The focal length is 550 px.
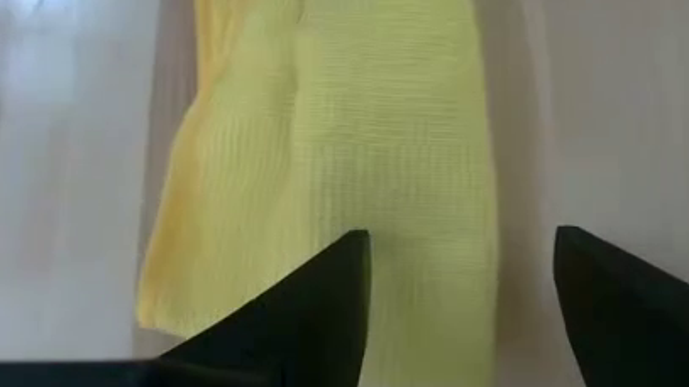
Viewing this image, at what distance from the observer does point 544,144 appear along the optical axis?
0.124m

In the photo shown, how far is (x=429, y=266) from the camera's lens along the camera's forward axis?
0.406ft

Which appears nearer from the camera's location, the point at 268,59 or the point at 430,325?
the point at 430,325

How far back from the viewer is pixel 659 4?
115 millimetres

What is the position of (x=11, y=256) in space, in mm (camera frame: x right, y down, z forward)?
(-122, 23, 219)

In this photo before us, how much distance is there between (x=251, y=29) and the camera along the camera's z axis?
15.9 cm

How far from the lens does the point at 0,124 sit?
0.239 metres

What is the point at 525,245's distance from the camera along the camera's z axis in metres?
0.123

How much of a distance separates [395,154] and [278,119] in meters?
0.037

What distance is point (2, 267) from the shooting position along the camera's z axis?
0.723 ft

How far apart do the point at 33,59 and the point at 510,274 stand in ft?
0.700

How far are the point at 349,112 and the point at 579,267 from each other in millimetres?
67

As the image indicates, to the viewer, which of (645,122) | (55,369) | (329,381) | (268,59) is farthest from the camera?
(268,59)

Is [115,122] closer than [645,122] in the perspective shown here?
No

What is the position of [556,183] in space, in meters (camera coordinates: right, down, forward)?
(0.049, -0.002, 0.121)

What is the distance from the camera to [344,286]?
0.272ft

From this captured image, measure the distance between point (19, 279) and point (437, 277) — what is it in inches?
6.50

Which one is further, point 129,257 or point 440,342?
point 129,257

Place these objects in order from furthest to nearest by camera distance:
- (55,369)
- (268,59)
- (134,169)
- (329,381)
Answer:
(134,169), (268,59), (329,381), (55,369)

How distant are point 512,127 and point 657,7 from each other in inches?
1.68

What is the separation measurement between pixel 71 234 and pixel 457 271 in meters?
0.144

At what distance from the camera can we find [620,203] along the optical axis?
0.113 metres

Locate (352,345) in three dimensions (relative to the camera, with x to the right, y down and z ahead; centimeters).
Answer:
(0.2, 2.4, 9.1)
